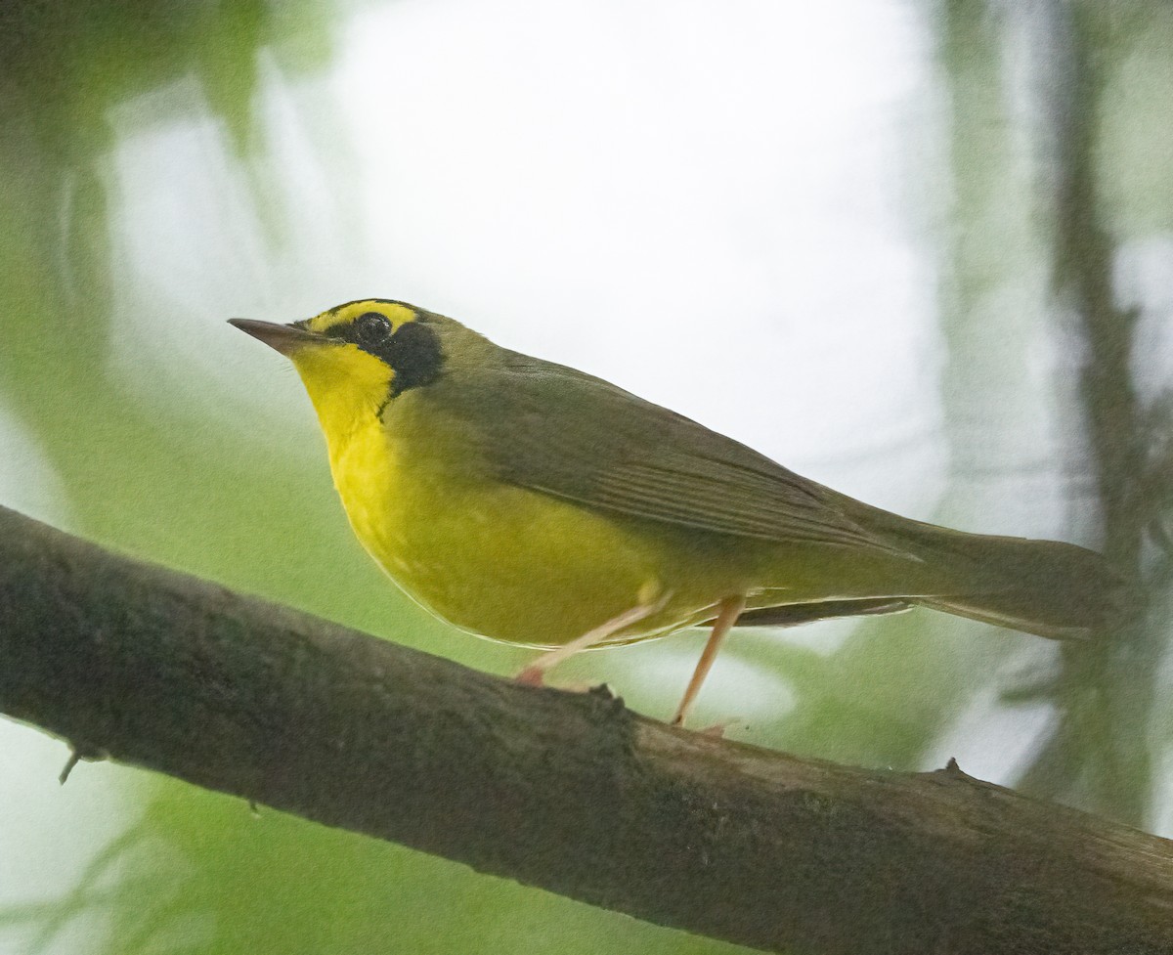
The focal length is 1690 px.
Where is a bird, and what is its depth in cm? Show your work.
Position in the image: (624, 509)
Endpoints: (230, 320), (1103, 629)
Span in the image = √((1103 - 230)² + (629 - 320)²) = 926 px
Physical span ≈ 12.8 cm
Distance = focal length × physical span / span in the image = 1690 × 12.8 / 926 = 23.4 cm
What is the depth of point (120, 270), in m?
0.261
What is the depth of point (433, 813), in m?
0.192
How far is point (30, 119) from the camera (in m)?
0.269
